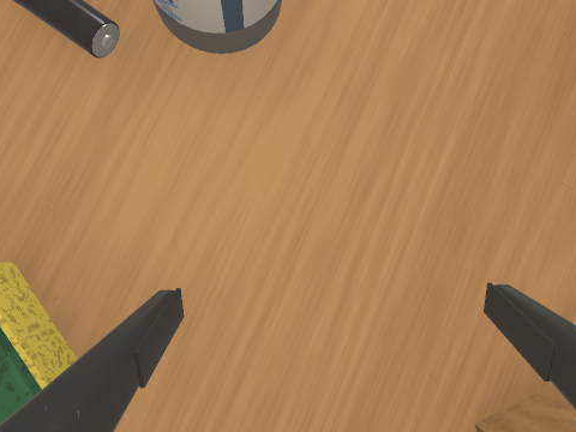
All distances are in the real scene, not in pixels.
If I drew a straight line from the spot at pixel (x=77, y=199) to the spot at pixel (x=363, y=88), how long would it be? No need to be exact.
The distance is about 5 in.

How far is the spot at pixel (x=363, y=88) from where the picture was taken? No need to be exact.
That's 6 in.

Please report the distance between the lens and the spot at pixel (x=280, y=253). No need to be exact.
The camera is 6 in from the spot at pixel (x=280, y=253).

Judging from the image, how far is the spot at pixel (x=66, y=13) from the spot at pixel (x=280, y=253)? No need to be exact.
4 in or so.

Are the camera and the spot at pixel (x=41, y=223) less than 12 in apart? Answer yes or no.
yes

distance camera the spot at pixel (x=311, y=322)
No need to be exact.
The spot at pixel (x=311, y=322) sits about 6 in away.

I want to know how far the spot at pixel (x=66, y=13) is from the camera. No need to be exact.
Depth: 5 in.

